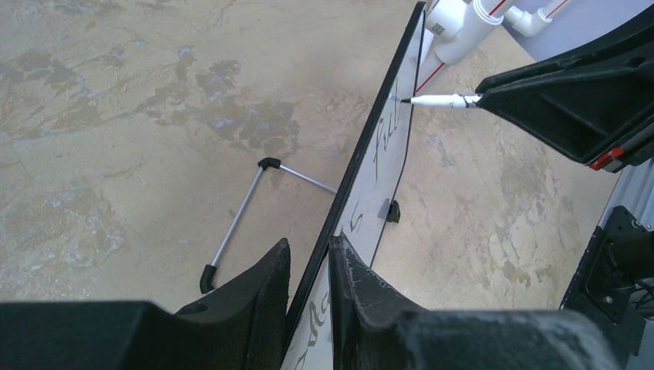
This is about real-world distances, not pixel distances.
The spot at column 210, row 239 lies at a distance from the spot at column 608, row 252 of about 568mm.
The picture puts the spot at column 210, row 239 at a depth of 325mm.
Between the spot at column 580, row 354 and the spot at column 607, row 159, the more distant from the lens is the spot at column 607, row 159.
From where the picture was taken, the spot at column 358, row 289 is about 86mm away.
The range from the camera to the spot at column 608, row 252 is 497mm.
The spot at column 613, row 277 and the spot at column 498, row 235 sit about 196mm from each other.
